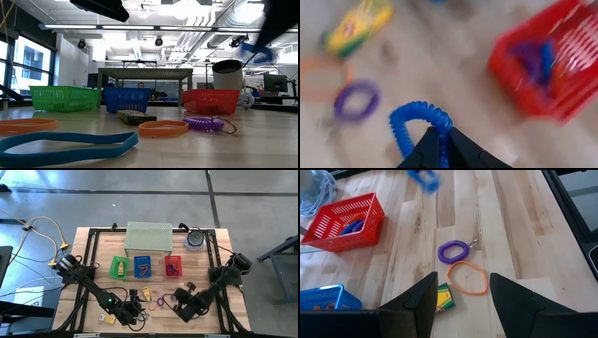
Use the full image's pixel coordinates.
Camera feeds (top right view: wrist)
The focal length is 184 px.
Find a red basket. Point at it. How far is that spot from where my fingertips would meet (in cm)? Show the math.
Where the fingertips would meet: pixel (445, 133), depth: about 10.9 cm
Red basket: pixel (552, 68), depth: about 23.1 cm
Ahead = object depth - fingertip depth = 23.1 - 10.9 = 12.2 cm
Right of the fingertips: about 14.8 cm
Down from the fingertips: about -6.0 cm
Total distance = sqrt(ahead^2 + right^2 + down^2) = sqrt(12.2^2 + 14.8^2 + (-6.0)^2) = 20.1 cm
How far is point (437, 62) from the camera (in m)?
0.248
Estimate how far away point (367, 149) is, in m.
0.207
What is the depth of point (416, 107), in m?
0.107
